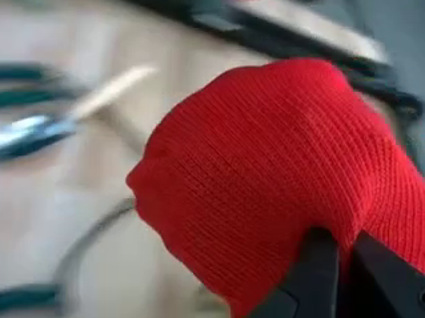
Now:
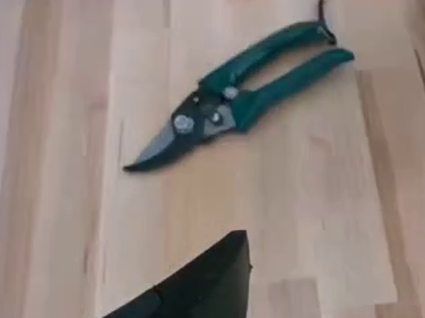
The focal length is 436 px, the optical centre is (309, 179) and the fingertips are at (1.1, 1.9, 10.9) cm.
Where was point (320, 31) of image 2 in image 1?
[50, 300]
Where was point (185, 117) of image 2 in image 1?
out of view
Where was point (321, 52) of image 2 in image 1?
out of view
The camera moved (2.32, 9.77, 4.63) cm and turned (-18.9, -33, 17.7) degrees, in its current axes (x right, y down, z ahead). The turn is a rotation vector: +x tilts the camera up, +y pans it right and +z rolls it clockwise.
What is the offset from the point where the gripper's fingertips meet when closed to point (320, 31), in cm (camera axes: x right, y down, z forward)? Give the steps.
Match in image 1: (50, 300)
Lens distortion: small
With the camera's turn undone = (50, 300) rotated by (18.9, 33, -17.7) degrees = (349, 171)
Disparity in y = 171 - 31 = 140 px
Pixels from centre = 171 - 179 = -8 px
Depth = (focal length × move down - pixels from centre × move ahead) / disparity = (436 × 9.77 - (-8) × 4.63) / 140 = (4259.72 - (-37.04)) / 140 = 4296.76 / 140 = 30.7 cm
Right of the camera = (x - centre x) × depth / focal length = (320 - 309) × 30.7 / 436 = 0.8 cm
Down from the camera = (y - centre y) × depth / focal length = (31 - 179) × 30.7 / 436 = -10.4 cm
Offset = (right, down, depth) - fingertips = (0.8, -10.4, 30.7) - (1.1, 1.9, 10.9) = (-0.3, -12.3, 19.8) cm
Is that point where the fingertips would close? no
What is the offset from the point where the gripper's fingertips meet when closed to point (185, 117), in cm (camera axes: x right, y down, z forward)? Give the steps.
Match in image 1: out of view, so can't triangulate
Depth ≈ 28.3 cm
Right of the camera = (x - centre x) × depth / focal length = (185 - 309) × 28.3 / 436 = -8.0 cm
Down from the camera = (y - centre y) × depth / focal length = (117 - 179) × 28.3 / 436 = -4.0 cm
Offset = (right, down, depth) - fingertips = (-8.0, -4.0, 28.3) - (1.1, 1.9, 10.9) = (-9.1, -5.9, 17.4) cm
Is that point where the fingertips would close? no
